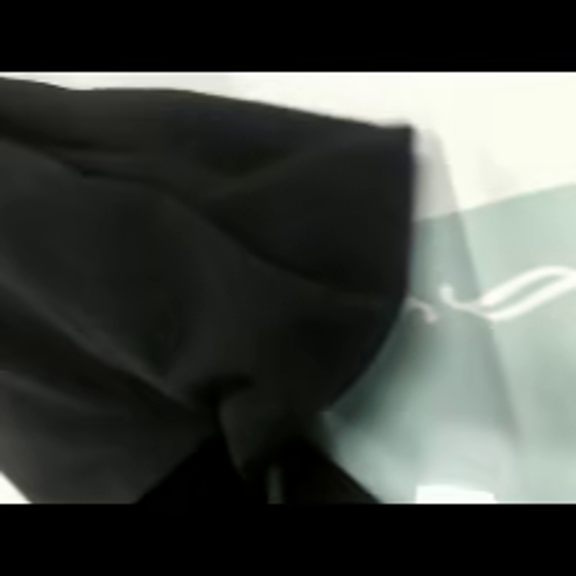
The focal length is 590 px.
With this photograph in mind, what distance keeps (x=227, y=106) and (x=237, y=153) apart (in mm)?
12

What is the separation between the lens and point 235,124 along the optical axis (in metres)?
0.147

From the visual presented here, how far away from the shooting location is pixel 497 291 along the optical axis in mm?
124

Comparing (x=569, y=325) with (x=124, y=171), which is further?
(x=124, y=171)

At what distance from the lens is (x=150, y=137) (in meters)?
0.158

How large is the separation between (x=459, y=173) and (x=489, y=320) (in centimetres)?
3.2

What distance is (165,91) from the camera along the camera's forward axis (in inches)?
6.15

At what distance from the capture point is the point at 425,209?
0.420 feet

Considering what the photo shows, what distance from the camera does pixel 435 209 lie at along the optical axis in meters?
0.126

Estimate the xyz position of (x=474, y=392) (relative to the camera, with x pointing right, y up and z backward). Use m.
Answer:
(0.052, -0.017, -0.136)

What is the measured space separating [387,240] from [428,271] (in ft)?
0.038

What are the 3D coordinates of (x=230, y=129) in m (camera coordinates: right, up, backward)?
(-0.005, 0.048, -0.148)

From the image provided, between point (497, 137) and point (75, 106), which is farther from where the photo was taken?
point (75, 106)

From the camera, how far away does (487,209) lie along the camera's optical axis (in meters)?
0.119

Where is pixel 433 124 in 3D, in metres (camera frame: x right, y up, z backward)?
(0.037, 0.040, -0.119)

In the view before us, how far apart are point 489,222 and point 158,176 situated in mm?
85

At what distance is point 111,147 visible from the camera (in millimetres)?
163

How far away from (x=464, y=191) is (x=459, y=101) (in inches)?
0.69

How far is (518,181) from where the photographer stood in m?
0.113
